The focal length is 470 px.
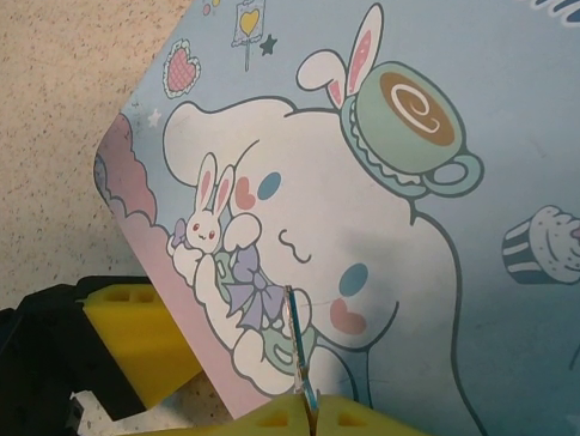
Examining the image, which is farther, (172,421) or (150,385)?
(172,421)

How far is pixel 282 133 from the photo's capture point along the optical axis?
0.401 ft

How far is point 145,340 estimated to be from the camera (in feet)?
0.615

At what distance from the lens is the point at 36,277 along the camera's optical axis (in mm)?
311

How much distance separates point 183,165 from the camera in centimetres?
14.2

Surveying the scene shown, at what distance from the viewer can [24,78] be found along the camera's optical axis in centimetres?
38.4

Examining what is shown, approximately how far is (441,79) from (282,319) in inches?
2.51

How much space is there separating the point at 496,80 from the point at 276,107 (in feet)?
0.182

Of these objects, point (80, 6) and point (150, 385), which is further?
point (80, 6)

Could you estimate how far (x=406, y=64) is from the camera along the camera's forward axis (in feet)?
0.350

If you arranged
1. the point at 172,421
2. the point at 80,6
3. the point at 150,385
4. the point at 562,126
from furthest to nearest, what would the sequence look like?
the point at 80,6 > the point at 172,421 > the point at 150,385 > the point at 562,126

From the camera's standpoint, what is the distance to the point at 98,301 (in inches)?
7.21

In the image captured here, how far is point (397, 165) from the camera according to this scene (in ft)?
0.332

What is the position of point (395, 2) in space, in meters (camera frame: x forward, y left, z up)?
(0.113, -0.025, 0.051)

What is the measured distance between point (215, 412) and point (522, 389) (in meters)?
0.158

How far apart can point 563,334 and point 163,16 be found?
290mm

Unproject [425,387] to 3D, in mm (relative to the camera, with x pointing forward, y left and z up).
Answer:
(87, -26, -32)
